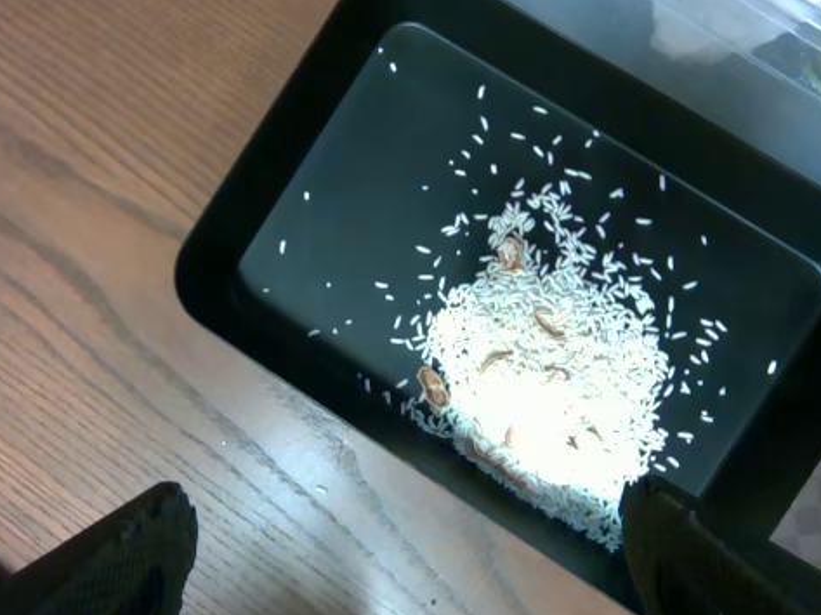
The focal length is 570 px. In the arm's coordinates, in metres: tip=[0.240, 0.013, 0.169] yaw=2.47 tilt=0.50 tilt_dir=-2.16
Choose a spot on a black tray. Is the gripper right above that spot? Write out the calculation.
Black tray: pixel (811, 292)
Spot straight below the gripper: (416, 395)
Error right in the image ≈ 0.187 m
Error up in the image ≈ 0.051 m
Image right, in the arm's axes = (cos(yaw), sin(yaw)) = (cos(2.47), sin(2.47)) = (-0.783, 0.622)
Image up, in the arm's axes = (-sin(yaw), cos(yaw)) = (-0.622, -0.783)
Move = error right × image right + error up × image up = 0.187 × (-0.783, 0.622) + 0.051 × (-0.622, -0.783) = (-0.178, 0.076) m
New position = tip + move = (0.240, 0.013) + (-0.178, 0.076) = (0.062, 0.089) m
Distance to move = √((-0.178)² + 0.076²) = 0.194 m
Lined up (within 0.02 m)? 0.194 ≥ 0.02, so no
